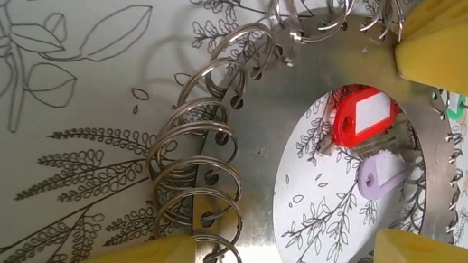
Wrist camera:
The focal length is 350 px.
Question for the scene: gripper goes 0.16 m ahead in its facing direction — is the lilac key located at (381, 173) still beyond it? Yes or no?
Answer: no
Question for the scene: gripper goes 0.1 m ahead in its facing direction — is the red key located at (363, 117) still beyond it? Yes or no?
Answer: no
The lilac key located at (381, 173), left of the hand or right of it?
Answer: right
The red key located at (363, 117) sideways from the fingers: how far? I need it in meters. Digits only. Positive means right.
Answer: 0.034
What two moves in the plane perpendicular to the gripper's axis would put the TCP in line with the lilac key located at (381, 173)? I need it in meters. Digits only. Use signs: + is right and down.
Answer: (0.047, 0.024)
